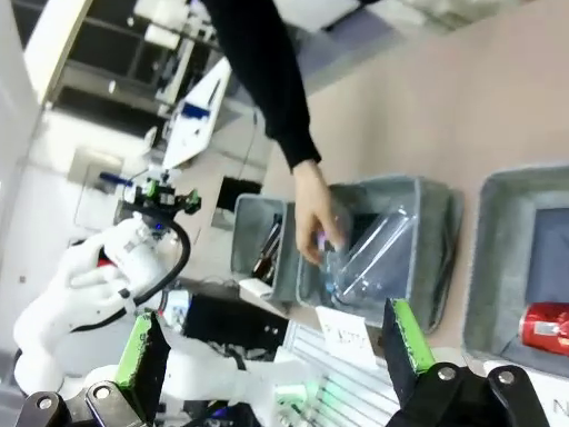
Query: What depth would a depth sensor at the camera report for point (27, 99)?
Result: 403.6 cm
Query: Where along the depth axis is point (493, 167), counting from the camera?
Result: 54.0 cm
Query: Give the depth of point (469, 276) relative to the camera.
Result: 43.5 cm
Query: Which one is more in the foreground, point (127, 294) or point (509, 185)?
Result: Point (509, 185)
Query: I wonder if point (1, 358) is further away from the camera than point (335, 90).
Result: Yep
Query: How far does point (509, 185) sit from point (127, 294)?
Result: 83.7 cm
